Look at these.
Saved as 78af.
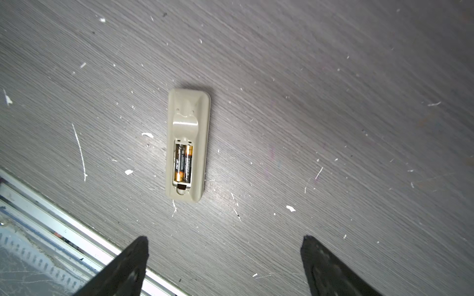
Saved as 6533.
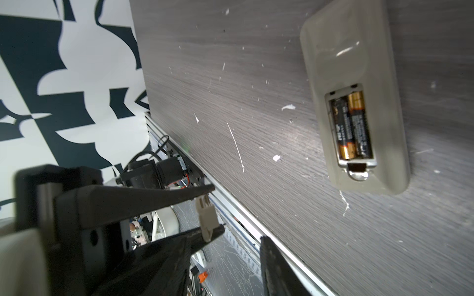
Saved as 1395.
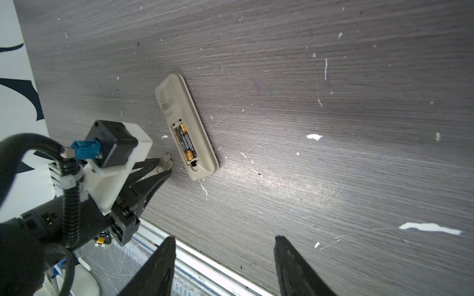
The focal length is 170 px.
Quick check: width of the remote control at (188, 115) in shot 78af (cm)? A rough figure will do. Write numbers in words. five centimetres
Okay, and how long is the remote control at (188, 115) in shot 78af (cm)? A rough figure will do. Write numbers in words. thirteen centimetres
